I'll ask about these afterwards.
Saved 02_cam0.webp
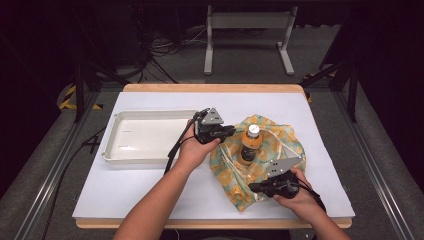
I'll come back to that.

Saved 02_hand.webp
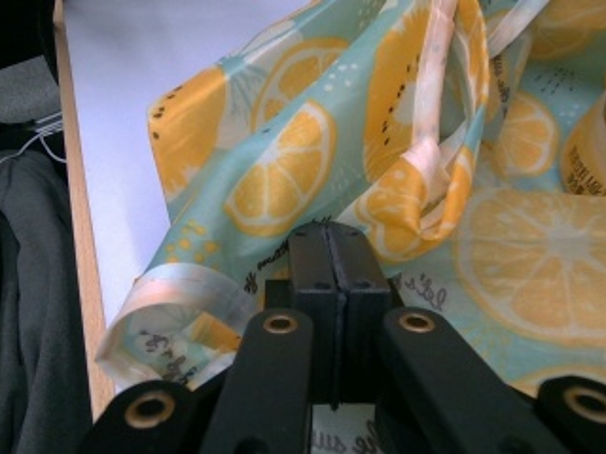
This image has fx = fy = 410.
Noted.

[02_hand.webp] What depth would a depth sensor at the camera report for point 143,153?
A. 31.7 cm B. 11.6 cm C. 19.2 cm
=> C
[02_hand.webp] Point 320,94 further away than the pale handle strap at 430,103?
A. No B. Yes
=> A
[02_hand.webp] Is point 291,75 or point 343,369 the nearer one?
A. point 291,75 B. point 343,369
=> B
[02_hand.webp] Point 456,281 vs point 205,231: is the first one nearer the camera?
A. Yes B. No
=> B
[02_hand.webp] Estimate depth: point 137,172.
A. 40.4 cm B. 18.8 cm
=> B
